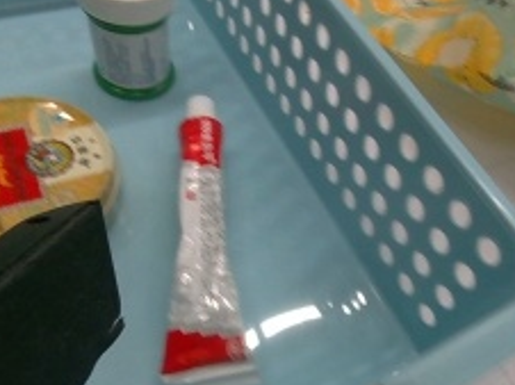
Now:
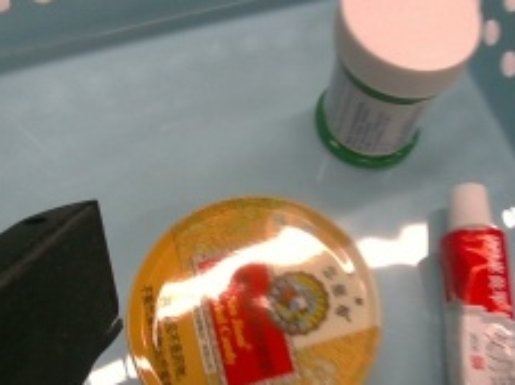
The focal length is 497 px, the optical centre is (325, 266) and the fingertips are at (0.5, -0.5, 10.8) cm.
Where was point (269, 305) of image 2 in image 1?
[27, 160]
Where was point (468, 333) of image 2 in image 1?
[185, 179]
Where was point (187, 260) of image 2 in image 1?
out of view
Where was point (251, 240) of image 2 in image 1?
[17, 122]
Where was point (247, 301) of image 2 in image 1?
[10, 158]
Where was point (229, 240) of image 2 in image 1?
out of view
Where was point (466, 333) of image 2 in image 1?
[183, 179]
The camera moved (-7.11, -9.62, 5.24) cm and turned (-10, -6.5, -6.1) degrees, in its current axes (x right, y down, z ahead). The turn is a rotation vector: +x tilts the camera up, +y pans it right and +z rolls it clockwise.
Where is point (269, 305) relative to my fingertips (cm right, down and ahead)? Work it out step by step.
Match in image 1: (27, 160)
Lens distortion: small
Corrected for the turn = (27, 160) rotated by (10, 6.5, 6.1) degrees = (102, 45)
Shift in y = 45 - 305 = -260 px
Pixels from centre = 45 - 266 = -221 px
Depth = (focal length · move down - pixels from centre · move ahead) / shift = (497 · (-9.62) - (-221) · 5.24) / (-260) = (-4781.14 - (-1158.04)) / (-260) = -3623.1 / (-260) = 13.9 cm
Right of the camera = (x - centre x) · depth / focal length = (269 - 325) · 13.9 / 497 = -1.6 cm
Down from the camera = (y - centre y) · depth / focal length = (305 - 266) · 13.9 / 497 = 1.1 cm
From the fingertips = (right, down, depth) - fingertips = (-1.6, 1.1, 13.9) - (0.5, -0.5, 10.8) = (-2.1, 1.6, 3.1) cm
If I closed now, would that point be between the fingertips? no
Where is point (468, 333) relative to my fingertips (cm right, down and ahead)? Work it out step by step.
Match in image 1: (185, 179)
Lens distortion: small
Corrected for the turn = (185, 179) rotated by (10, 6.5, 6.1) degrees = (254, 77)
Shift in y = 77 - 333 = -256 px
Pixels from centre = 77 - 266 = -189 px
Depth = (focal length · move down - pixels from centre · move ahead) / shift = (497 · (-9.62) - (-189) · 5.24) / (-256) = (-4781.14 - (-990.36)) / (-256) = -3790.78 / (-256) = 14.8 cm
Right of the camera = (x - centre x) · depth / focal length = (468 - 325) · 14.8 / 497 = 4.3 cm
Down from the camera = (y - centre y) · depth / focal length = (333 - 266) · 14.8 / 497 = 2.0 cm
From the fingertips = (right, down, depth) - fingertips = (4.3, 2.0, 14.8) - (0.5, -0.5, 10.8) = (3.8, 2.5, 4.0) cm
If I closed now, would that point be between the fingertips? no
